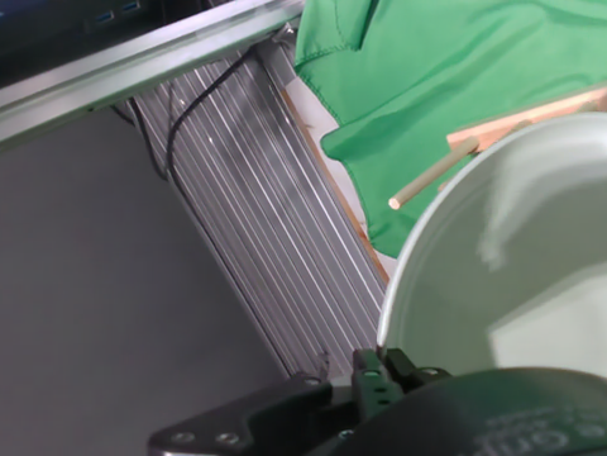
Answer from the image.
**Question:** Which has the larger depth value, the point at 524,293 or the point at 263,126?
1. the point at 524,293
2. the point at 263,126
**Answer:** 2

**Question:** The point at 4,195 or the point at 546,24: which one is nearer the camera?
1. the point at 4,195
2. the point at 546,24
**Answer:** 2

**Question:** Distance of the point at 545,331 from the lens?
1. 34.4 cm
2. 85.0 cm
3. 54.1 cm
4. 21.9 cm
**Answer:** 4

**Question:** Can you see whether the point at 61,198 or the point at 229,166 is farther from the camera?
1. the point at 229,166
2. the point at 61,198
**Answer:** 2

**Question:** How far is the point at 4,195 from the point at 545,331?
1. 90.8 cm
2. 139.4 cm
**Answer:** 1

